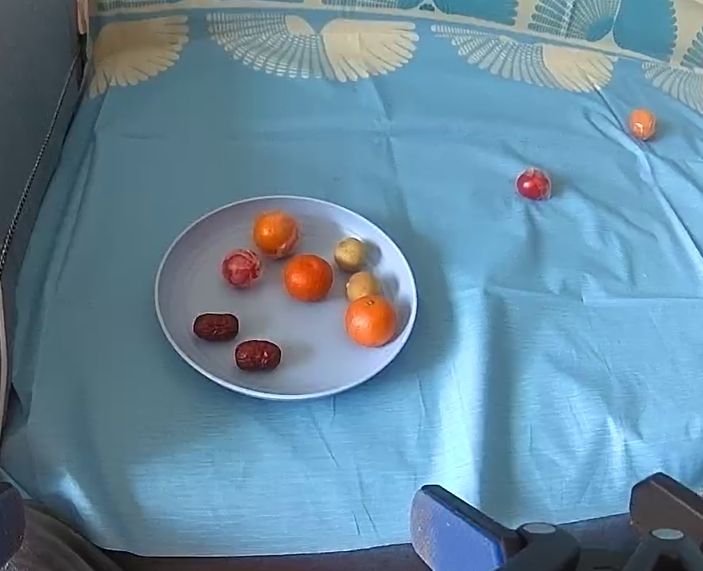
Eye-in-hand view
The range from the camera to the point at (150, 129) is 59.6 cm.
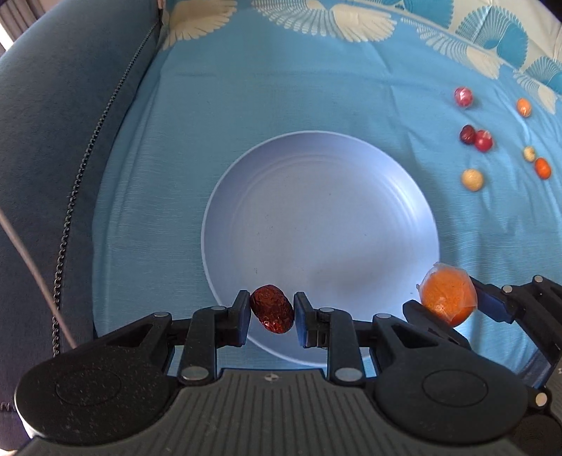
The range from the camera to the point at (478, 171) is 23.0 cm.
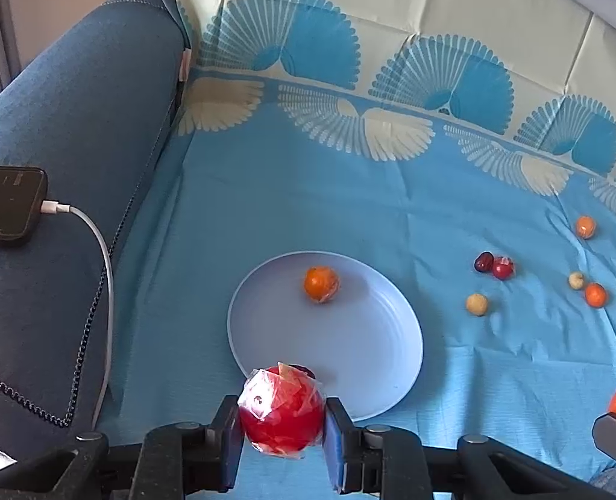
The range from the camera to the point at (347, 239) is 56.7 cm.
